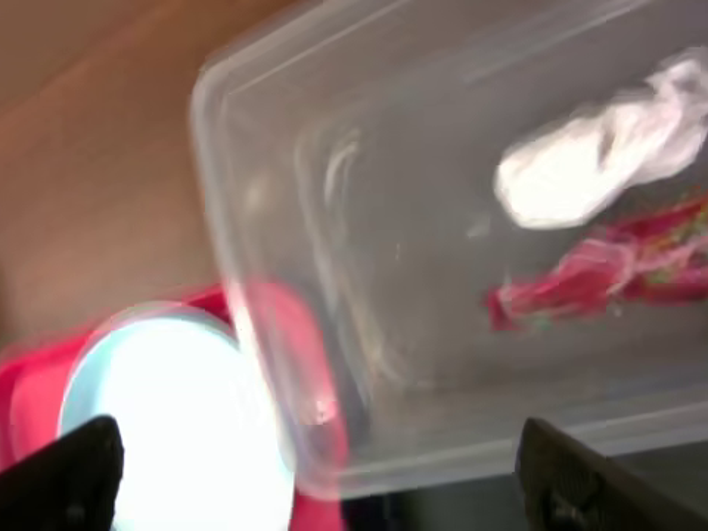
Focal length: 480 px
Between the red-and-white wrapper at pixel x=649, y=258 and pixel x=301, y=232, the object deeper in the scene is pixel x=301, y=232.
Out of pixel x=688, y=289 and pixel x=8, y=202, the one further from the camera is pixel x=8, y=202.
Seen from the camera, the crumpled tissue at pixel x=611, y=140 lies at a depth of 8.1 inches.
The z-distance from the camera to pixel x=468, y=124 is 10.6 inches.
In the real scene, the red-and-white wrapper at pixel x=649, y=258 and the crumpled tissue at pixel x=611, y=140 are separated by 2.4 inches, point to point.
A string stretched from pixel x=655, y=105 to pixel x=146, y=98 would measure 12.3 inches.
Out of pixel x=146, y=98 and pixel x=655, y=105, closest to the camera is pixel x=655, y=105.
The distance from pixel x=301, y=232 to pixel x=468, y=124 is 4.3 inches.
